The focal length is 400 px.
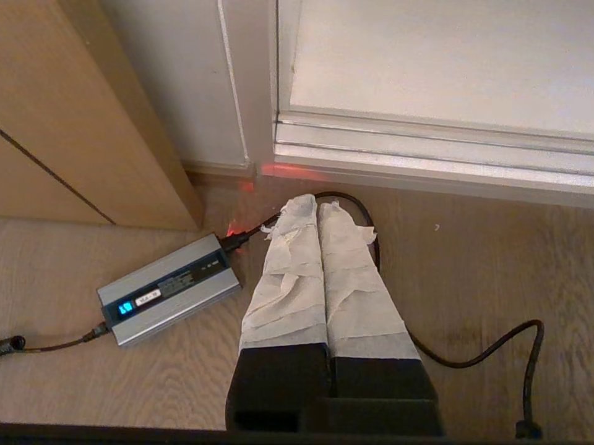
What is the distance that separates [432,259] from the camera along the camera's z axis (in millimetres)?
776

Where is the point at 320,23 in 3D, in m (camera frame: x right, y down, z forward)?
(0.045, -0.411, 0.842)

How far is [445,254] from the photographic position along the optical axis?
781 millimetres

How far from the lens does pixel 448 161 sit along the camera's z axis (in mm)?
768

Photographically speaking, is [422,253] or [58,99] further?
[422,253]

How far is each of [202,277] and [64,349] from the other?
282 mm

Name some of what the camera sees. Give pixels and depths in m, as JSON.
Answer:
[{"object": "silver power brick", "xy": [169, 288], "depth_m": 0.675}]

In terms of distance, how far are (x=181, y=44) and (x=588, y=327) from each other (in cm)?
81.9

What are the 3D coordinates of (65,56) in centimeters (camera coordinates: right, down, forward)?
(-18.5, -13.2, 31.2)

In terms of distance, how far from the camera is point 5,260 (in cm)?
72.9

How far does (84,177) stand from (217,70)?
0.233m

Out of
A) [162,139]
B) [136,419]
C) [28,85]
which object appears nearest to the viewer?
[28,85]

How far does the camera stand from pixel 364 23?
0.845 meters

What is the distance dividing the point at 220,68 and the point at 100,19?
0.623ft

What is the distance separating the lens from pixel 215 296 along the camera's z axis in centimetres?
67.9

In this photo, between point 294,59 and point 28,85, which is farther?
point 294,59

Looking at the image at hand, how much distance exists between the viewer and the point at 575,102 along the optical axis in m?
0.808

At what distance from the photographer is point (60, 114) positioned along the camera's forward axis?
1.283 feet
